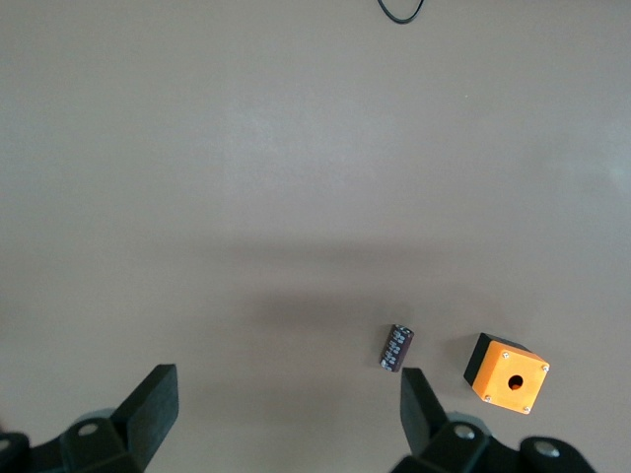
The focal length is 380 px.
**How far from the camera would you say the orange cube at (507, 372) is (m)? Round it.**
0.51 m

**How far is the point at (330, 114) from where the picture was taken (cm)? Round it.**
51 cm

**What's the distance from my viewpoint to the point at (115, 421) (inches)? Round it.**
4 in

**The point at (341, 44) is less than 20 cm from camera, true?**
no

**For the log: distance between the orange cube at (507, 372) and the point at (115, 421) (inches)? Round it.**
20 in

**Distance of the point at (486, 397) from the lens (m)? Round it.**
0.51 m

